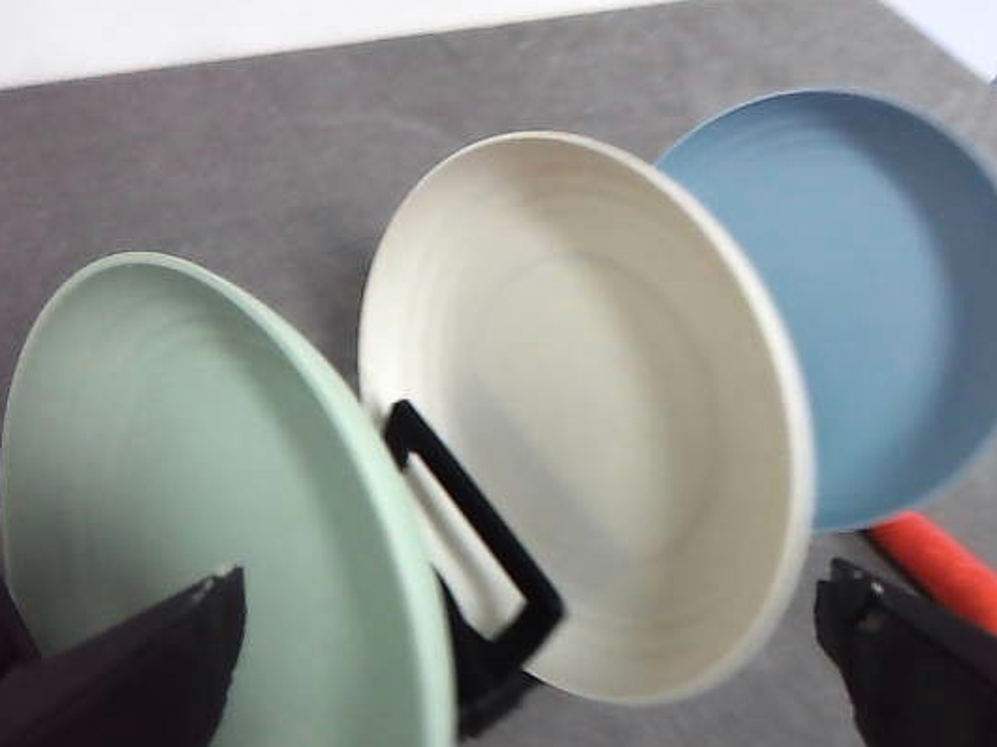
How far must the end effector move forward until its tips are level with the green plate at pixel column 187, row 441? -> Roughly 13.1 centimetres
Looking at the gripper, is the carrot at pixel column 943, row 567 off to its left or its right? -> Right
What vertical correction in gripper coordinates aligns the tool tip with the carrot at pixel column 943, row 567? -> 15.4 centimetres down
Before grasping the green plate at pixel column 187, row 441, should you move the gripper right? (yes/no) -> No
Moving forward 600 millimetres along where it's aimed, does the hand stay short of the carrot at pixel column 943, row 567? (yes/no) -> No
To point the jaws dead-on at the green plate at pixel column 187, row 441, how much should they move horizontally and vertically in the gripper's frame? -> 10.8 centimetres left; 2.8 centimetres down
